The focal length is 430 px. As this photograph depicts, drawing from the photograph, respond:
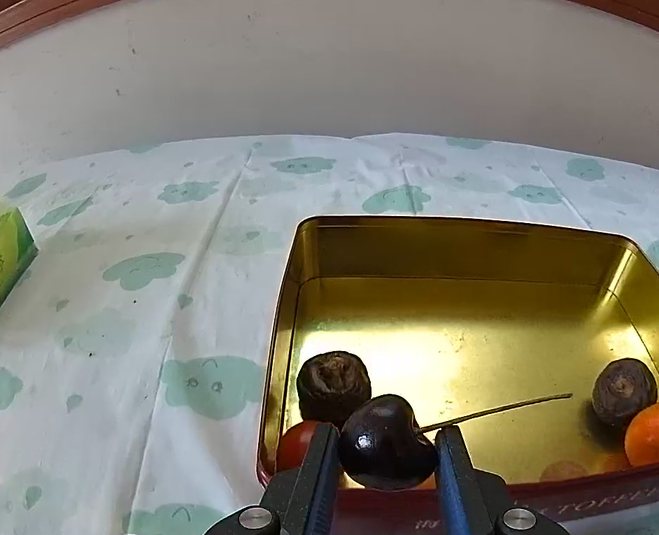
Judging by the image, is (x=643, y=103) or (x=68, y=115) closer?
(x=643, y=103)

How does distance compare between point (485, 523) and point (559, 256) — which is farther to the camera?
point (559, 256)

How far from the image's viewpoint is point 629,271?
9.99 inches

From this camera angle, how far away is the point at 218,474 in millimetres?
182

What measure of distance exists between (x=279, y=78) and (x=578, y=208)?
44.7 cm

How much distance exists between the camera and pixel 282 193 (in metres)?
0.403

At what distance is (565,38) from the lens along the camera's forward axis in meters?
0.514

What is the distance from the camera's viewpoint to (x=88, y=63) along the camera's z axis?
58.0 cm

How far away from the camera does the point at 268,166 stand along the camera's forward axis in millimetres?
453

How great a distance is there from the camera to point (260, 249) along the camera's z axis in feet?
1.080

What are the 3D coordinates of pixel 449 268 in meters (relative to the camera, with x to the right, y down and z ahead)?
(0.081, 0.000, 0.286)

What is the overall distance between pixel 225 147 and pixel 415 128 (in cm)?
29.2

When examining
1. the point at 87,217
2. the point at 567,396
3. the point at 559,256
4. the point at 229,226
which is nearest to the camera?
the point at 567,396

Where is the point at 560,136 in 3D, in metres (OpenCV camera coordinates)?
(0.363, -0.226, 0.605)

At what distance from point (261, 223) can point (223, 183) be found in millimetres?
95

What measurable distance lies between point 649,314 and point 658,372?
0.134 ft

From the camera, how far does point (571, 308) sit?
0.267 metres

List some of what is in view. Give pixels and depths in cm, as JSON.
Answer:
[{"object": "gold-lined tin", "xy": [473, 285], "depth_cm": 28.6}]
